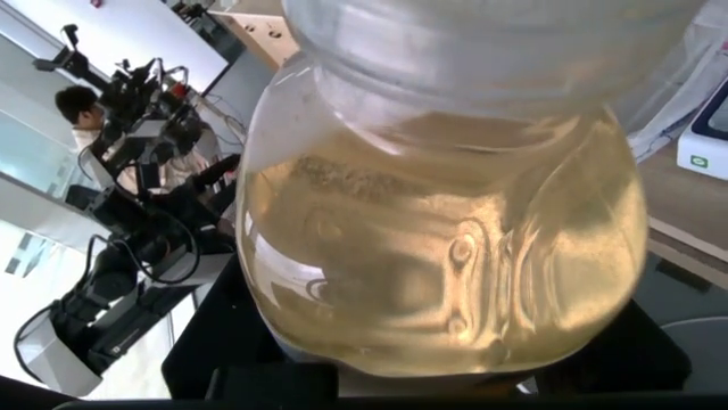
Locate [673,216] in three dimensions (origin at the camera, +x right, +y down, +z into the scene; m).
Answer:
(0.387, 0.018, 0.447)

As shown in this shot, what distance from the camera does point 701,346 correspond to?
0.84 meters

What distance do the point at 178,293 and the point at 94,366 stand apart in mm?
178

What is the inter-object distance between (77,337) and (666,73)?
0.99m

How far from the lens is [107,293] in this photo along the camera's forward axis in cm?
58.2

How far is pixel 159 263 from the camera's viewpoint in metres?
0.59

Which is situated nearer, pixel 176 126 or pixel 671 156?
pixel 671 156

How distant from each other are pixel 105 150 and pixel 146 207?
3.889 ft

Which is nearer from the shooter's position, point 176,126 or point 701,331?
point 701,331

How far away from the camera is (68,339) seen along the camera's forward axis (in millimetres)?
583

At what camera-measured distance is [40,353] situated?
56.1 cm

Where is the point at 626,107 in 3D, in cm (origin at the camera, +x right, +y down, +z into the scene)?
(39.6, -14.1, 54.1)

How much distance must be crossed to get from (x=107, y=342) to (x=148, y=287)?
0.371 feet

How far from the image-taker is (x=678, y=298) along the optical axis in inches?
35.94

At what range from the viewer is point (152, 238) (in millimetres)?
579

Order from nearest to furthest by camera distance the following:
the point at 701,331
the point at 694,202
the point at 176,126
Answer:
1. the point at 694,202
2. the point at 701,331
3. the point at 176,126

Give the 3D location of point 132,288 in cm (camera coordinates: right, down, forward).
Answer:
(-37.1, 14.0, 59.7)

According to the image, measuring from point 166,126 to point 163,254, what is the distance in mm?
1352

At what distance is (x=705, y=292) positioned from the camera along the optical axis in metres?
0.89

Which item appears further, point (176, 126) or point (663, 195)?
point (176, 126)

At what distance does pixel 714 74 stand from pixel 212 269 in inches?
29.28

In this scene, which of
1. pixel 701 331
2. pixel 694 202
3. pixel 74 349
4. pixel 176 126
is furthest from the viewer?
pixel 176 126

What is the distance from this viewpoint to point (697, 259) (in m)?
0.41
